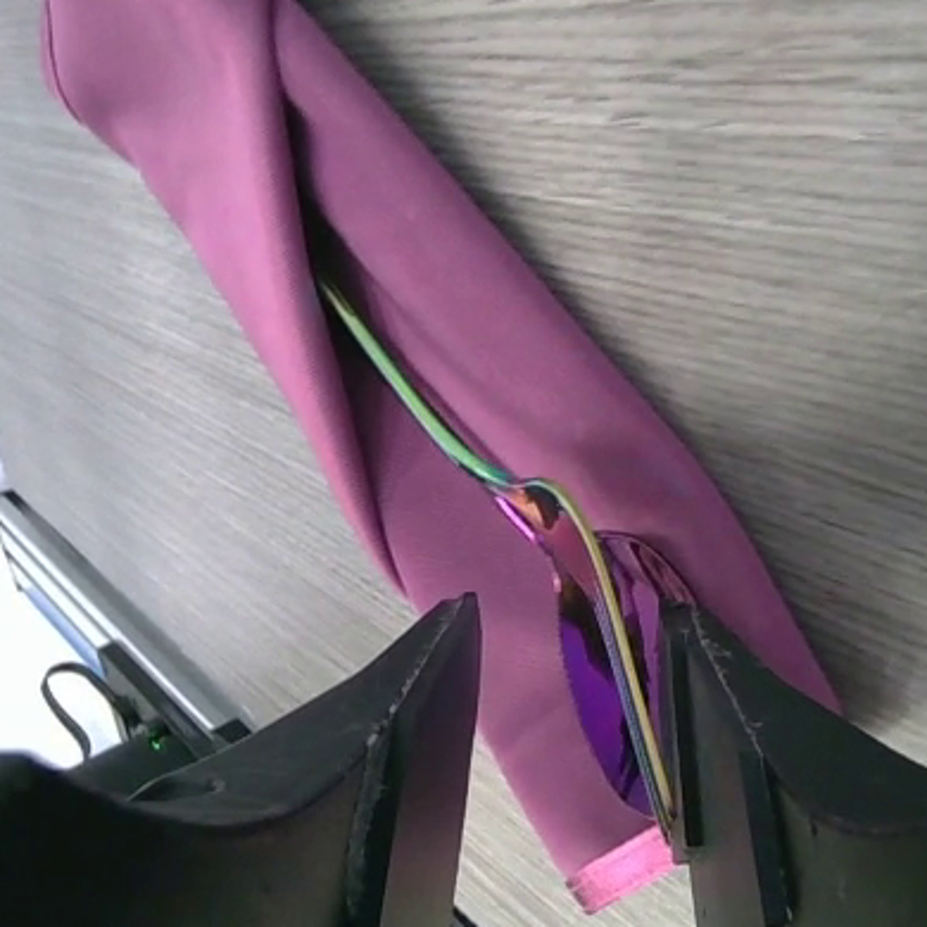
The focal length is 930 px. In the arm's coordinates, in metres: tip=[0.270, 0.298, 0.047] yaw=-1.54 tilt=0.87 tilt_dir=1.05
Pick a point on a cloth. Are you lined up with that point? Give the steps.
Cloth: at (179, 51)
Going straight down, the gripper lands at: (606, 607)
Error right in the image ≈ -0.117 m
Error up in the image ≈ 0.084 m
Image right, in the arm's axes = (cos(yaw), sin(yaw)) = (cos(-1.54), sin(-1.54)) = (0.031, -1.000)
Image up, in the arm's axes = (-sin(yaw), cos(yaw)) = (1.000, 0.031)
Move = error right × image right + error up × image up = -0.117 × (0.031, -1.000) + 0.084 × (1.000, 0.031) = (0.080, 0.120) m
Goal = tip + move = (0.270, 0.298) + (0.080, 0.120) = (0.350, 0.418) m
Length of the move = √(0.080² + 0.120²) = 0.144 m
Lined up (within 0.02 m)? 0.144 ≥ 0.02, so no
